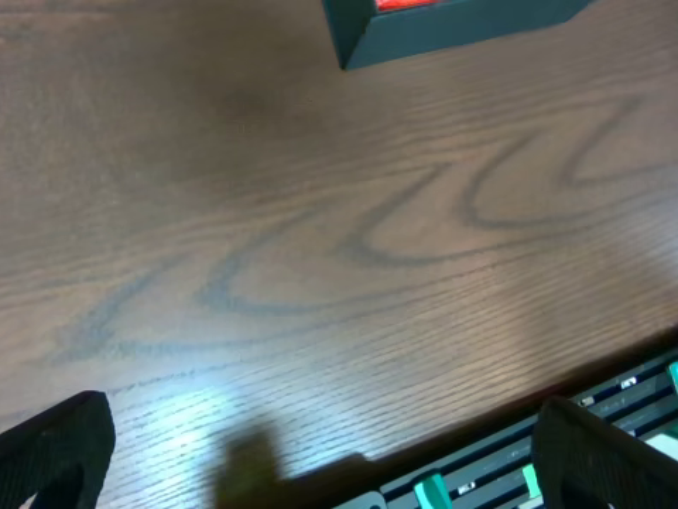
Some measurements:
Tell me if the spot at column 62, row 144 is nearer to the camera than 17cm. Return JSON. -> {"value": false}
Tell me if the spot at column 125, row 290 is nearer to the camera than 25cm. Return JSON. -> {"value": false}
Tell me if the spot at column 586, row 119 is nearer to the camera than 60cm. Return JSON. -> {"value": true}
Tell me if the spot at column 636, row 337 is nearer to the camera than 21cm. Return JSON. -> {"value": false}
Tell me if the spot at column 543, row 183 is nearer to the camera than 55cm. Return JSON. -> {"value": true}
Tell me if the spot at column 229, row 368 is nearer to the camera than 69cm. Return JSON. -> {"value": true}
